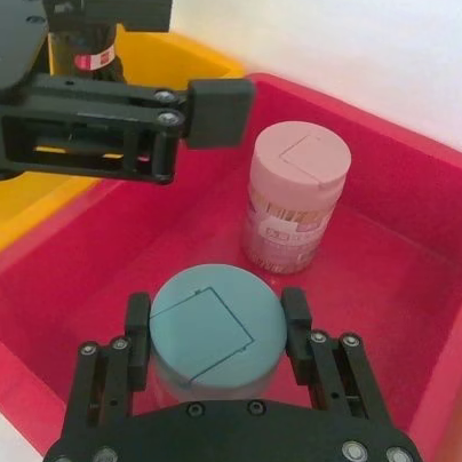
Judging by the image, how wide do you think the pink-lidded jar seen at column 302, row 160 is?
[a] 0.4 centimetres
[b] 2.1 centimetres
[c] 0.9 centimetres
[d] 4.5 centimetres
d
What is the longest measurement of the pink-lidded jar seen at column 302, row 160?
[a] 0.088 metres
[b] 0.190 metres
a
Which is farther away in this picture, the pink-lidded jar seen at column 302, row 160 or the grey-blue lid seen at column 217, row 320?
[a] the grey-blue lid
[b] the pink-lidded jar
b
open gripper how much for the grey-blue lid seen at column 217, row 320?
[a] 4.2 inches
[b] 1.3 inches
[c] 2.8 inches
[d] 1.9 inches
d
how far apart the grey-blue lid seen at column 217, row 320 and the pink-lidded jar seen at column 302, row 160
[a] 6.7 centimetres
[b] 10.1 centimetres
b
